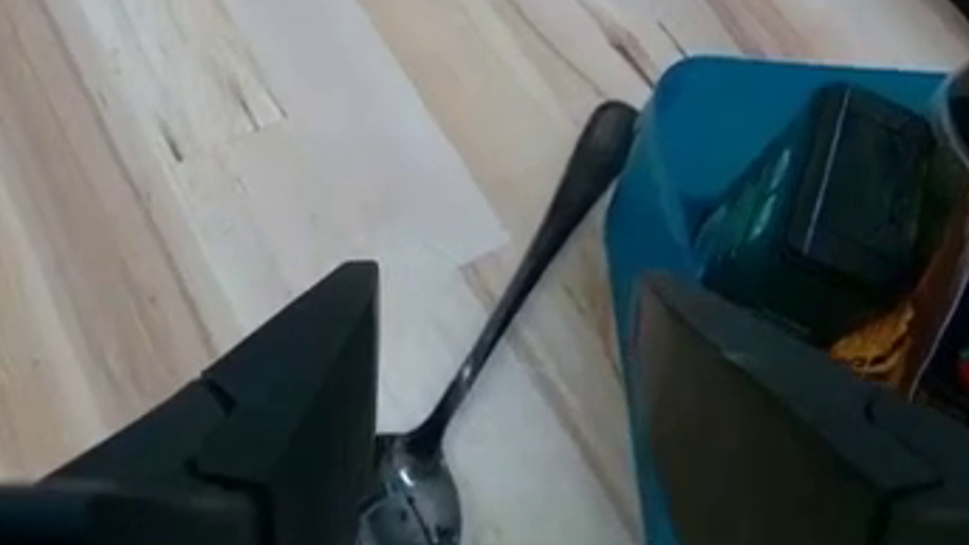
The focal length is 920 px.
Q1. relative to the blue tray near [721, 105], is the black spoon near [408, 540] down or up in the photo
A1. down

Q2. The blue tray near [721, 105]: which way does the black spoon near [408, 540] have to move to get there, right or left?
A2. right

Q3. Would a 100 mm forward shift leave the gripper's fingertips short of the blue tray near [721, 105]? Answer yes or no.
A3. yes

